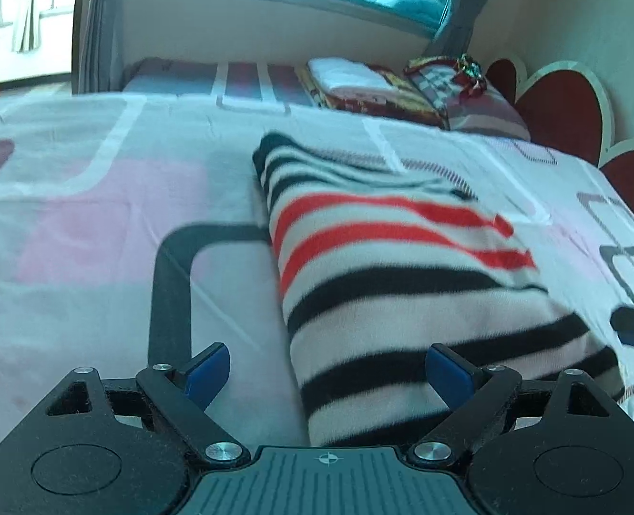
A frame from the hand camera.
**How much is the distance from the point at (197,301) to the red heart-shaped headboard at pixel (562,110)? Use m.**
1.95 meters

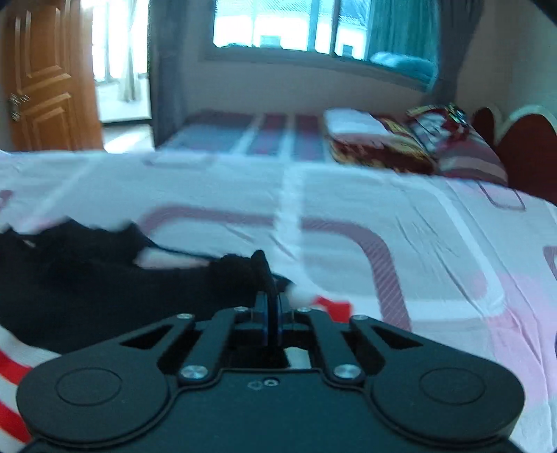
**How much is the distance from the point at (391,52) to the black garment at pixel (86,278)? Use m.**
3.37 meters

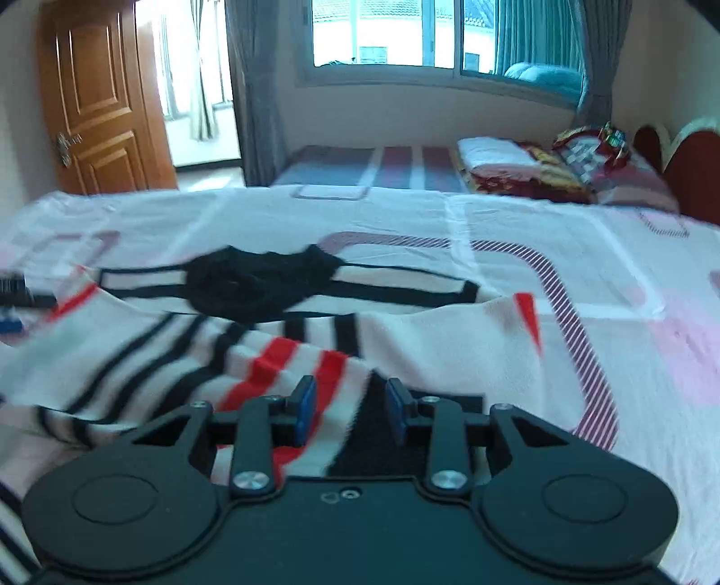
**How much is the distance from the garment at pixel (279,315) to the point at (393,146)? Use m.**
1.73 meters

